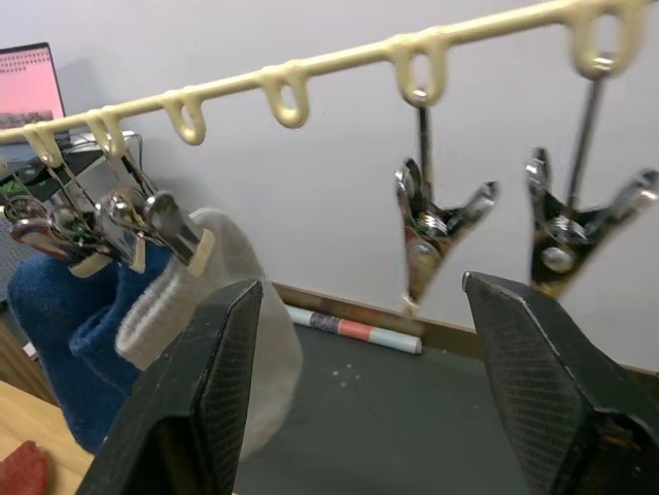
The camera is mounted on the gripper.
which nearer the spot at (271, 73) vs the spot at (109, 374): the spot at (271, 73)
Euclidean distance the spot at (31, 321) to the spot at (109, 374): 1.9 inches
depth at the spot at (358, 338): 49.5 inches
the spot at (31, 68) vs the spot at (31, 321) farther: the spot at (31, 68)
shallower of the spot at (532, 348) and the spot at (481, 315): the spot at (532, 348)
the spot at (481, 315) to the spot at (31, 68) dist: 53.7 inches
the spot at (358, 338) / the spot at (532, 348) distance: 47.9 inches
